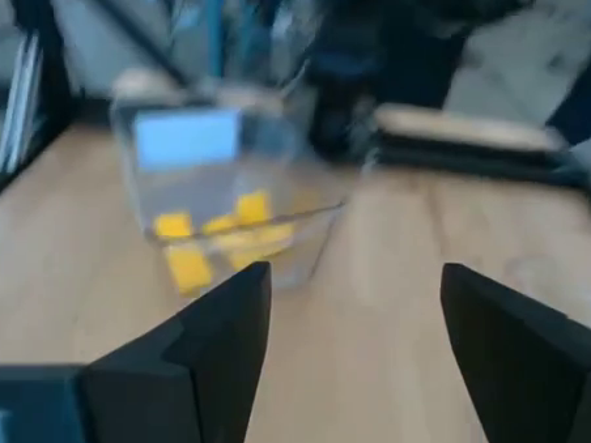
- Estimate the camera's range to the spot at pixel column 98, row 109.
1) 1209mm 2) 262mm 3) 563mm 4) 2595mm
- 3
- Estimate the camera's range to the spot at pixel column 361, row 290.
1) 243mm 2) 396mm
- 2
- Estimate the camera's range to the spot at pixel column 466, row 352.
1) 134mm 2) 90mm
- 2
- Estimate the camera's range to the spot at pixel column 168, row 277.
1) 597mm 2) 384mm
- 2
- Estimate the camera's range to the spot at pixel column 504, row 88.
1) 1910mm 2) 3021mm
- 2
